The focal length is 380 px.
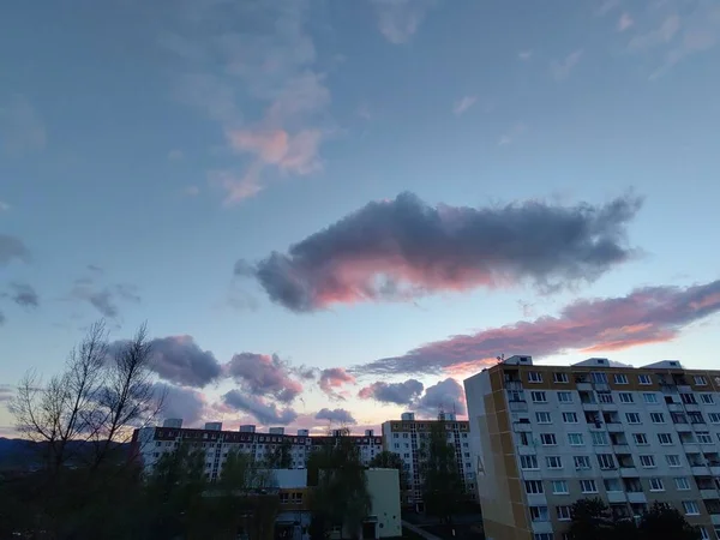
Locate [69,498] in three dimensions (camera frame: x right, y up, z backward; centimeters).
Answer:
(-1262, -991, -1656)

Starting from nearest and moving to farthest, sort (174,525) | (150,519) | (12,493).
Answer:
(12,493), (150,519), (174,525)

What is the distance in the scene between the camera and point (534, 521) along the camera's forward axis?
131 ft

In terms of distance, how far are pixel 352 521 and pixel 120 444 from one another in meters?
44.5

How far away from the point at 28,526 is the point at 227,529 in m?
32.3

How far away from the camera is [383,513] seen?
198ft

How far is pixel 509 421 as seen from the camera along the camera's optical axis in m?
44.8

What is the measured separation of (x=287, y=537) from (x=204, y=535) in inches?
839

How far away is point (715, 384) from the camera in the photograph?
171 ft

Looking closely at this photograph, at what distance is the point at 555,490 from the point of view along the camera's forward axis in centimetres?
4166

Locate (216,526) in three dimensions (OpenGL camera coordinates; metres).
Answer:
(-15.71, -28.07, -41.84)

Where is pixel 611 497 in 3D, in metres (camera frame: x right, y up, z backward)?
(27.71, -25.07, -42.09)

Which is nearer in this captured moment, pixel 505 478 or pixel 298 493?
pixel 505 478

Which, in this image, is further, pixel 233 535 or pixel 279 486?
pixel 279 486

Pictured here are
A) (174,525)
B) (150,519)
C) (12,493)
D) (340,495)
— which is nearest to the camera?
(12,493)

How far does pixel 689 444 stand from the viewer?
46844 mm

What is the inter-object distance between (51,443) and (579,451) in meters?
49.5

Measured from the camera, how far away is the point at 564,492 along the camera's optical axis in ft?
137

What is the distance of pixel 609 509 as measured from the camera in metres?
41.0

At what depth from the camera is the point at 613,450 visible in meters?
44.9

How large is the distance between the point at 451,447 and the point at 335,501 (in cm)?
3185

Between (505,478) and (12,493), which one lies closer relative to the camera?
(12,493)

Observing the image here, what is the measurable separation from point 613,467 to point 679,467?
879cm
